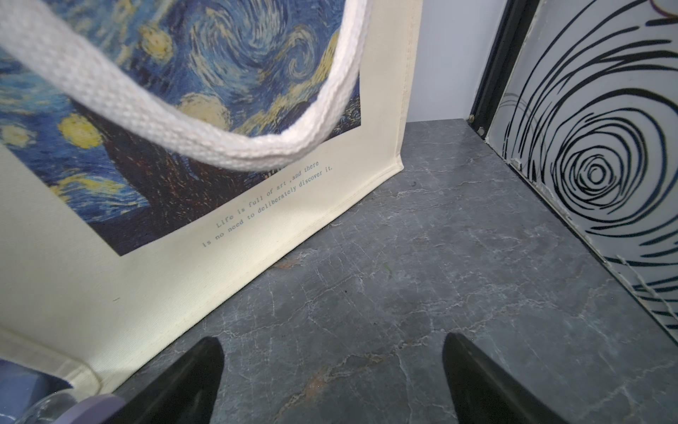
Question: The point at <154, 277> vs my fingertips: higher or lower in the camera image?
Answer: higher

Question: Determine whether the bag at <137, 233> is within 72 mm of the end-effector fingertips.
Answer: no

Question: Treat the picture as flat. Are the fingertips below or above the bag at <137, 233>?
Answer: below

